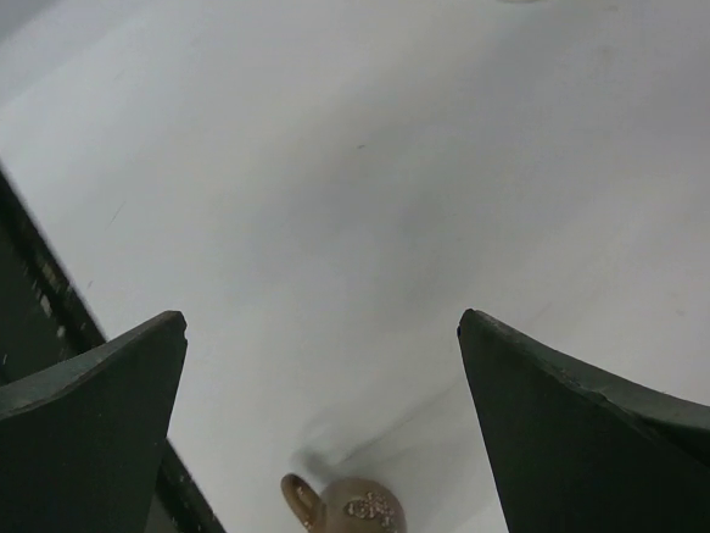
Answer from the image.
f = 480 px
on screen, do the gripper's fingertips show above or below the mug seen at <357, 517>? above
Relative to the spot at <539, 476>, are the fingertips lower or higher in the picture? higher
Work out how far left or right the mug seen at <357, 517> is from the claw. 2.0 cm to the right
